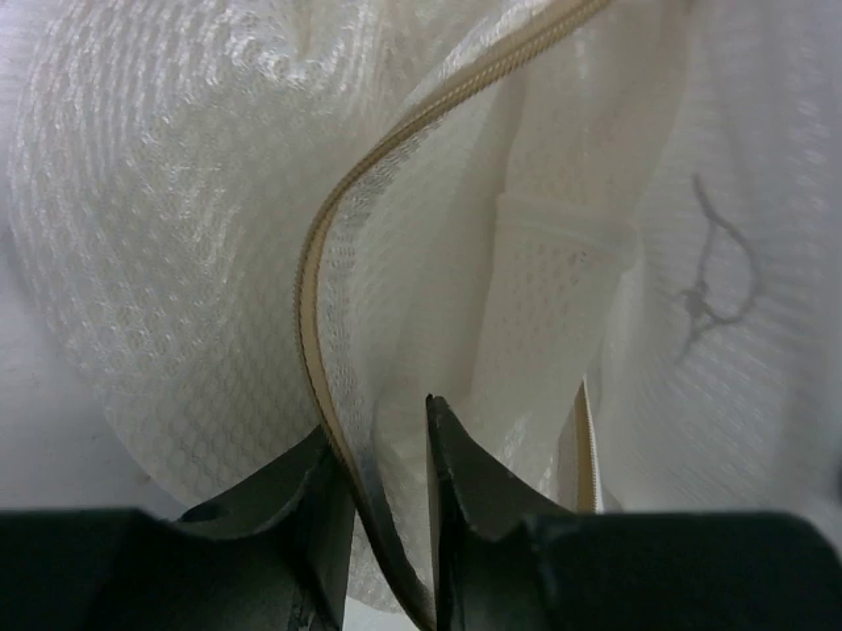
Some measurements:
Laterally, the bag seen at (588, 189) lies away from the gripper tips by 0.057 m right.
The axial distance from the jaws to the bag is 0.052 m.
